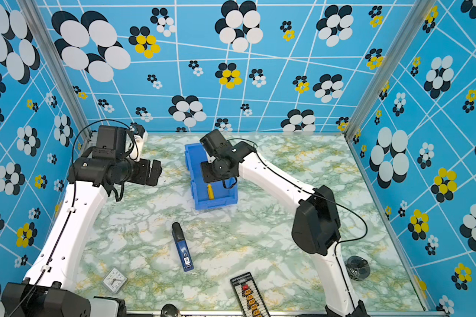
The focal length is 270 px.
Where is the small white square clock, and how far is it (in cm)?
(114, 280), 81.5 cm
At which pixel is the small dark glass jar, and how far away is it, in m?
(170, 314), 0.678 m
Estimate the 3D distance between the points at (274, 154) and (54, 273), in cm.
93.2
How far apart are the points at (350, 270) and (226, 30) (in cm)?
82.2
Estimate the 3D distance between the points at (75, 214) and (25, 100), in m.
0.588
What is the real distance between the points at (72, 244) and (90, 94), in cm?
81.7
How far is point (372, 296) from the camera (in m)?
0.804
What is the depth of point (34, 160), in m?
0.915
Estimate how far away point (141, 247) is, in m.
0.906
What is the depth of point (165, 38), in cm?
93.4
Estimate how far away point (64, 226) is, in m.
0.449
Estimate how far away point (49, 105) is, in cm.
98.8
